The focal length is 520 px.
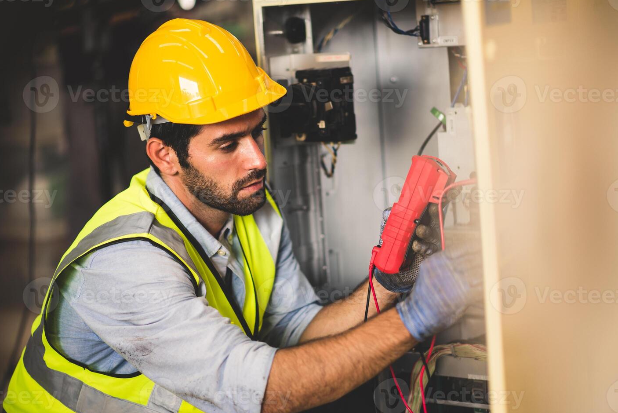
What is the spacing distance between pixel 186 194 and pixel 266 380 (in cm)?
51

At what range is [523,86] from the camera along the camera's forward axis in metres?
0.76

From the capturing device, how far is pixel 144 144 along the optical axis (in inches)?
80.2

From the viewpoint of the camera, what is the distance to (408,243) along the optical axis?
105cm

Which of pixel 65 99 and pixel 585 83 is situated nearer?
pixel 585 83

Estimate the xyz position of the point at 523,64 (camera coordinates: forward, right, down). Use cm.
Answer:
(76, 31, -21)

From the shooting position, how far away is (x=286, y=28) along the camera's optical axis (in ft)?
5.16

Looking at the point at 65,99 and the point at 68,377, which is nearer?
the point at 68,377

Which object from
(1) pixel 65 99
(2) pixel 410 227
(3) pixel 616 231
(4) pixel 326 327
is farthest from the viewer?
(1) pixel 65 99

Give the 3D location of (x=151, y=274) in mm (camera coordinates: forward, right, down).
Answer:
(973, -297, 128)

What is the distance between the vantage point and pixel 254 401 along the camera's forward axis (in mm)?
893

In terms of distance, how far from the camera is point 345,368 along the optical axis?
92 centimetres

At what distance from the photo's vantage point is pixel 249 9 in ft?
7.69

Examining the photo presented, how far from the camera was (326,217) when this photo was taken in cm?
183

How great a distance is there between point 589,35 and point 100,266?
955mm

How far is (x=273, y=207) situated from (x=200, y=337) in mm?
564

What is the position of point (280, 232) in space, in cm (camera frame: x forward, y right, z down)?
(141, -8, 7)

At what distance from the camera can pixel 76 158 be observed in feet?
6.14

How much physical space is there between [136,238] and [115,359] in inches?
12.2

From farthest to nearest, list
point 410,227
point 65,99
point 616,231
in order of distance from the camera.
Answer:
point 65,99
point 410,227
point 616,231

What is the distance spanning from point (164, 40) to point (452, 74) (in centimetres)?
92

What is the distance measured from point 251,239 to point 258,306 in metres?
0.18

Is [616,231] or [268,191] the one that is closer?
[616,231]
